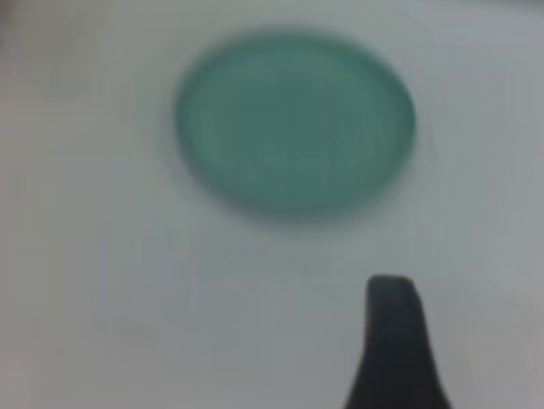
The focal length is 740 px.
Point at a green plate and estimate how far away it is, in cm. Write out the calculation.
Location: (295, 122)
Edge pixels: (176, 121), (415, 121)
Size in pixels = 415 - 176 = 239 px
Real size ≈ 20.4 cm
Distance = focal length × real size / size in pixels = 740 × 20.4 / 239 = 63.2 cm
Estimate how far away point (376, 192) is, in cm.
59.1
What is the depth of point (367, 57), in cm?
68.0
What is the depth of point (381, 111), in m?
0.647
